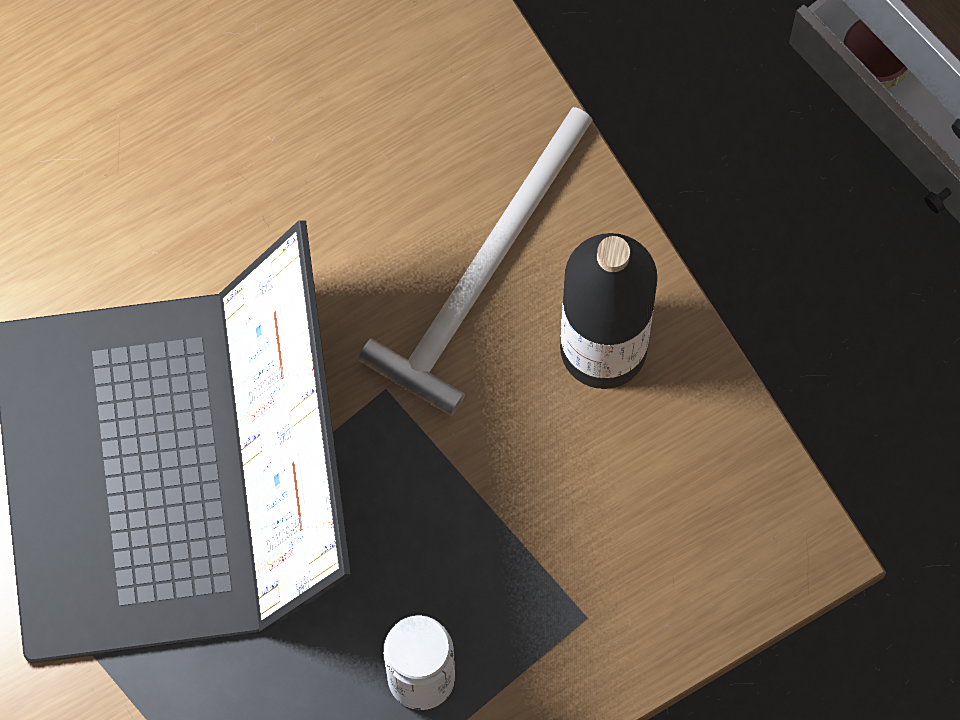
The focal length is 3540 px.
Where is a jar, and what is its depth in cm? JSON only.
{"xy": [419, 662], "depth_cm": 332.8}
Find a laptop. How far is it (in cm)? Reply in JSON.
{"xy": [172, 465], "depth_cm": 352.5}
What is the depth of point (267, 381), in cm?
346.0
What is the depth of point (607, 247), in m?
3.274
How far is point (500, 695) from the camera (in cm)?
347.2
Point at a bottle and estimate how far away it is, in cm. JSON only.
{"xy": [607, 310], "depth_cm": 332.6}
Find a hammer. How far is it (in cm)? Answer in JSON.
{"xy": [475, 278], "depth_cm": 356.6}
